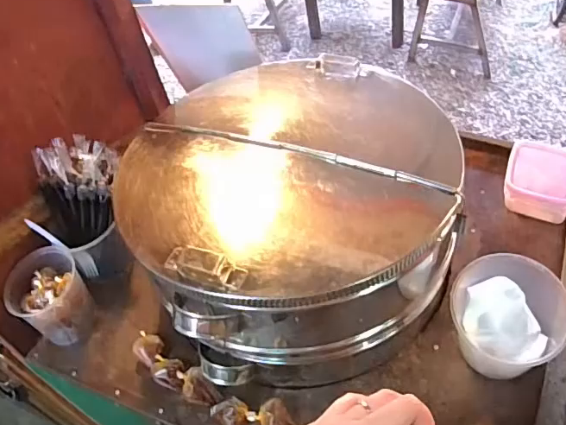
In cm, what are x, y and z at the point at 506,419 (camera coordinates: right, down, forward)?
(26.7, 23.3, 55.1)

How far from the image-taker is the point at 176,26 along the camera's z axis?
815 mm

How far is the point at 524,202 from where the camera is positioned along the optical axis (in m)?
0.727

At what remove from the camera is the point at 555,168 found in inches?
29.01

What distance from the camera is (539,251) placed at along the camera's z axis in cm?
69.1

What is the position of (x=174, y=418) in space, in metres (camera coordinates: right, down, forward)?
(-0.135, 0.251, 0.614)

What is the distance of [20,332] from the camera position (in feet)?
2.240

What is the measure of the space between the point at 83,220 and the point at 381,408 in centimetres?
55.5

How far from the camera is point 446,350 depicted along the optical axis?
0.629 meters

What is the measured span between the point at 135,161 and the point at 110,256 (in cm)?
20.7

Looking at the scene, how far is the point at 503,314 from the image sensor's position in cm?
61.8

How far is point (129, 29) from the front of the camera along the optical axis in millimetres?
820

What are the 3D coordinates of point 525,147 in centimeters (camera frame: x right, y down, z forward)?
(38.3, -11.7, 78.7)

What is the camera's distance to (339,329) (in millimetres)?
608
